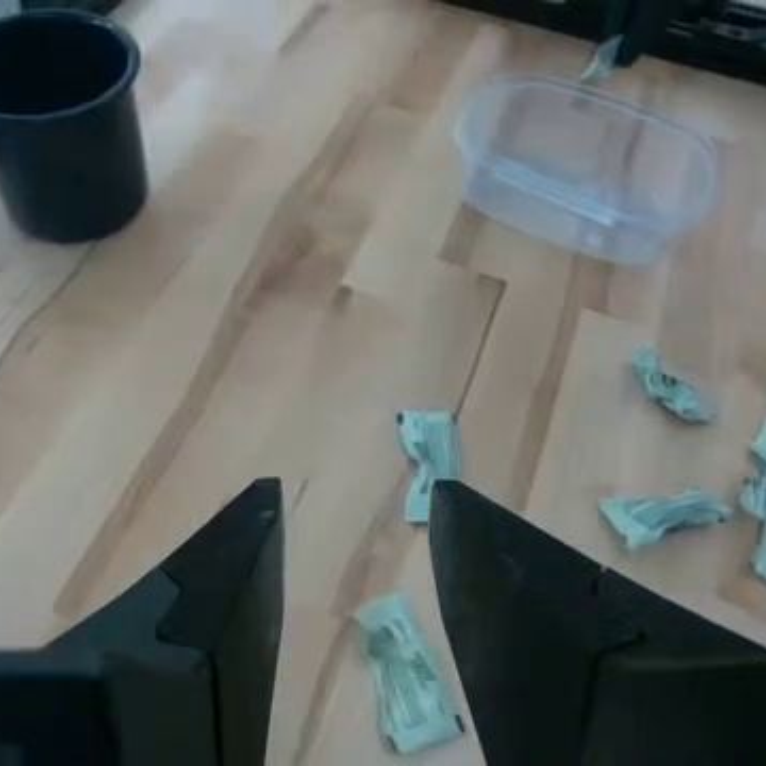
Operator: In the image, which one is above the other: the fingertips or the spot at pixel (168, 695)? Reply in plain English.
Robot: In the image, the fingertips are above the spot at pixel (168, 695).
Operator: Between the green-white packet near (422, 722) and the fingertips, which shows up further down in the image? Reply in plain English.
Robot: The green-white packet near (422, 722) is further down in the image.
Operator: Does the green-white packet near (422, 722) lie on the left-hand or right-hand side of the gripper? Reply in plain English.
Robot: In this image, the green-white packet near (422, 722) sits on the gripper's right.
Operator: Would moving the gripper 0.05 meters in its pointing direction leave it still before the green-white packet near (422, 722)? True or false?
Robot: true
